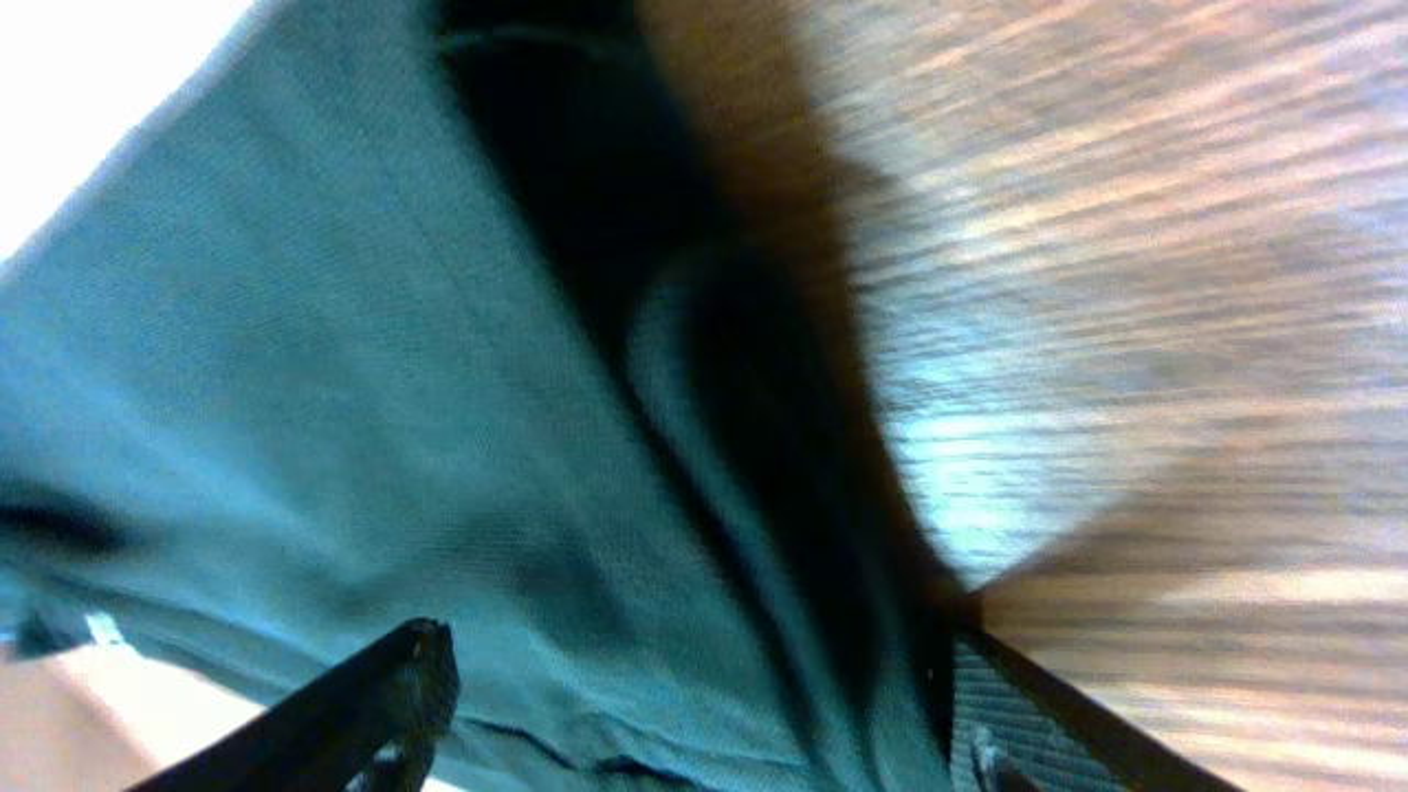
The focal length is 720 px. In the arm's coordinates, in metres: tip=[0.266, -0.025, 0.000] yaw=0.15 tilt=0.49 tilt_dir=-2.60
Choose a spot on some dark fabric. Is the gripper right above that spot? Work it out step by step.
Dark fabric: at (412, 381)
Spot straight below the gripper: (706, 637)
Offset right in the image ≈ -0.053 m
Offset up in the image ≈ 0.022 m
Image right, in the arm's axes = (cos(yaw), sin(yaw)) = (cos(0.15), sin(0.15)) = (0.989, 0.149)
Image up, in the arm's axes = (-sin(yaw), cos(yaw)) = (-0.149, 0.989)
Move = offset right × image right + offset up × image up = -0.053 × (0.989, 0.149) + 0.022 × (-0.149, 0.989) = (-0.056, 0.014) m
New position = tip + move = (0.266, -0.025) + (-0.056, 0.014) = (0.210, -0.011) m
Length of the move = √((-0.056)² + 0.014²) = 0.058 m
Lined up (within 0.02 m)? 0.058 ≥ 0.02, so no
